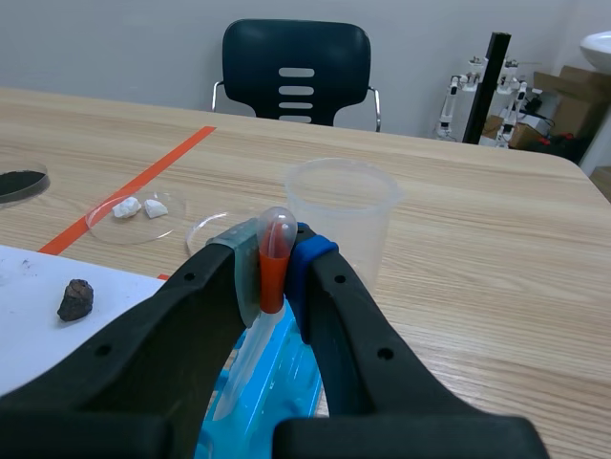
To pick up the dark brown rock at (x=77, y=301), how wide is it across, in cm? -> ~1.8 centimeters
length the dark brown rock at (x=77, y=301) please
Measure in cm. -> ~2.7 centimeters
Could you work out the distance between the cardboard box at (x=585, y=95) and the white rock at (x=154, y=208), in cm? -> ~233.9 centimeters
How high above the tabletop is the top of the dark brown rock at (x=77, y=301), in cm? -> ~2.1 centimeters
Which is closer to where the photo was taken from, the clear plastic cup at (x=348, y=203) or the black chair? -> The clear plastic cup
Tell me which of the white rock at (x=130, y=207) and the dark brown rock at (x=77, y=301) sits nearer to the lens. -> The dark brown rock
